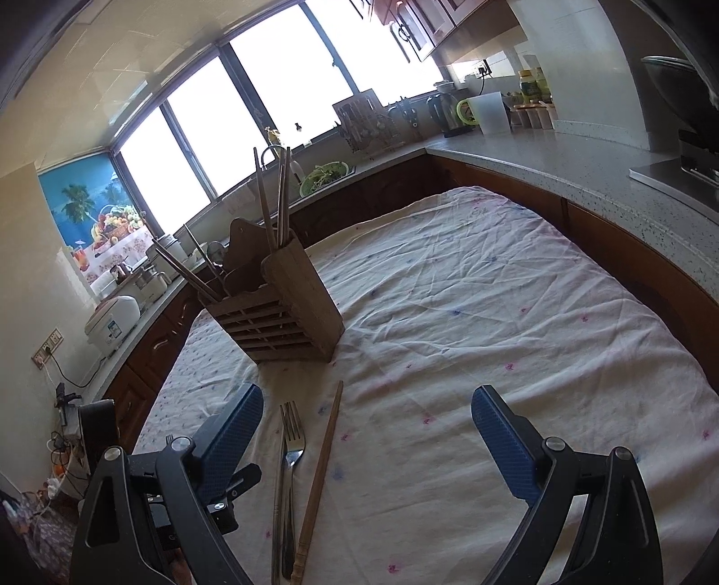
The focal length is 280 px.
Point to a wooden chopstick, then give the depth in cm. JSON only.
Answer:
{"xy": [321, 467], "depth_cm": 20.8}

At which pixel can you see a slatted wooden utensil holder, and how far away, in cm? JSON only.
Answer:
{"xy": [278, 310], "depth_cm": 28.2}

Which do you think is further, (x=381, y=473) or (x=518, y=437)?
(x=381, y=473)

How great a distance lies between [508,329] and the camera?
23.3cm

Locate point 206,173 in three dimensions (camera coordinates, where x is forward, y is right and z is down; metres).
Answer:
(1.732, -1.249, -1.061)

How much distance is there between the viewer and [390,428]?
0.215 meters

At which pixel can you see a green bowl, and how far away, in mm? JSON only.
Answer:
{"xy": [324, 173], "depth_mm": 1400}

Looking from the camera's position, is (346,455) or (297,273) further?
(297,273)

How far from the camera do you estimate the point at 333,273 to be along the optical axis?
1.647ft

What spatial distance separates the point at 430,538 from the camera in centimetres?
12.9

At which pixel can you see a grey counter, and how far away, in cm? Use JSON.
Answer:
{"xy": [584, 180], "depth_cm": 27.6}

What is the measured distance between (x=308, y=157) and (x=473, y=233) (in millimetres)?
1522

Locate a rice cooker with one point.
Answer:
(112,319)

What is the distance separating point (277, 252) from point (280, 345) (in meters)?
0.125

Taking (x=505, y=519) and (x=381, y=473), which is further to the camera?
(x=381, y=473)

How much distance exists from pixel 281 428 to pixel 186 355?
442 millimetres

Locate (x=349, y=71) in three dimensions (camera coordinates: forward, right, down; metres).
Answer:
(1.371, -0.110, -1.614)

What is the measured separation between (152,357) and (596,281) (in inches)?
56.58

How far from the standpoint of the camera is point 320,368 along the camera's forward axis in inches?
12.32

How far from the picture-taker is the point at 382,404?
0.238 meters

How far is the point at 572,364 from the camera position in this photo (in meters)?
0.171

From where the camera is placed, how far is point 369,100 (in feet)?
4.141

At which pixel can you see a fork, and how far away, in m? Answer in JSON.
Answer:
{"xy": [290, 445], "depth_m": 0.241}
